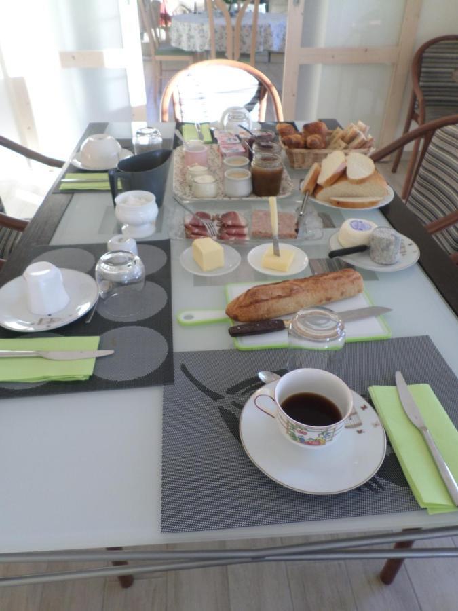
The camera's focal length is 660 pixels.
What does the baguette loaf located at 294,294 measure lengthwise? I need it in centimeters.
24.7

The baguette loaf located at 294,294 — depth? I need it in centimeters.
115.4

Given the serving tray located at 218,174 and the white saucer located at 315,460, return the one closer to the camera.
white saucer

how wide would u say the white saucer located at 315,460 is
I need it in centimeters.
19.5

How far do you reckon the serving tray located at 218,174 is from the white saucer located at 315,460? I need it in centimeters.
93.4

